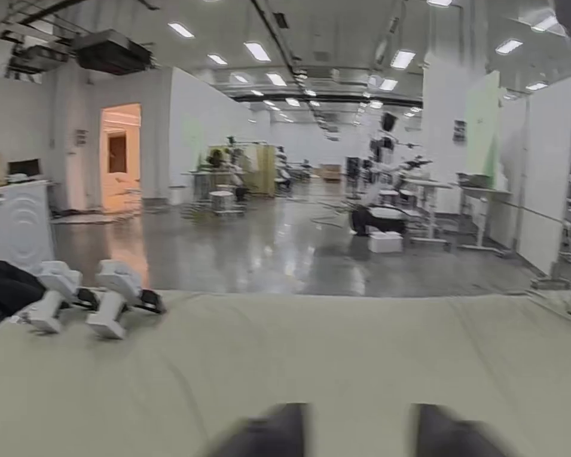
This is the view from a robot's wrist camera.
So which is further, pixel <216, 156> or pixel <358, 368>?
pixel <216, 156>
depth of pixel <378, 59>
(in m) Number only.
6.85
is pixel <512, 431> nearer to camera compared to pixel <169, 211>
yes
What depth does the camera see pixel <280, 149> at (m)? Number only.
7.04
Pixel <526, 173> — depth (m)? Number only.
2.89
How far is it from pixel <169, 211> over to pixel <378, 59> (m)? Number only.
5.42
